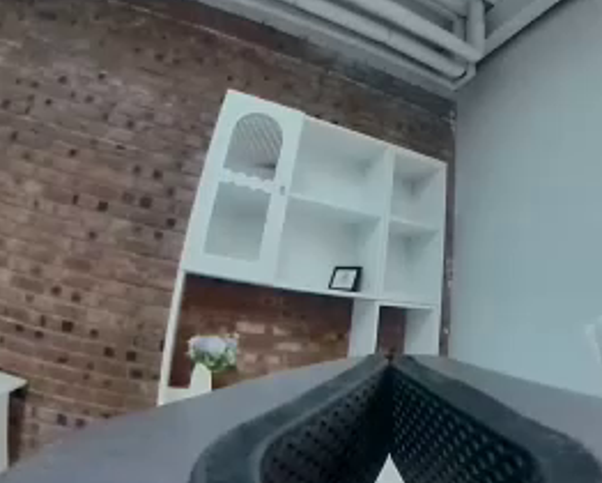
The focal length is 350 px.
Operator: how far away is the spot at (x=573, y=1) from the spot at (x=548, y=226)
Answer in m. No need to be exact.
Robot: 1.2 m
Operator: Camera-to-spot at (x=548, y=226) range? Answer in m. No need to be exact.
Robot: 1.2 m
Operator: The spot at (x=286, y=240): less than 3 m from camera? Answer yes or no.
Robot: Yes
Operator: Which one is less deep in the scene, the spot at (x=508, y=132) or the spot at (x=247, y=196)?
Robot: The spot at (x=247, y=196)
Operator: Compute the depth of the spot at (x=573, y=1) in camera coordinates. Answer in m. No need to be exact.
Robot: 1.1 m
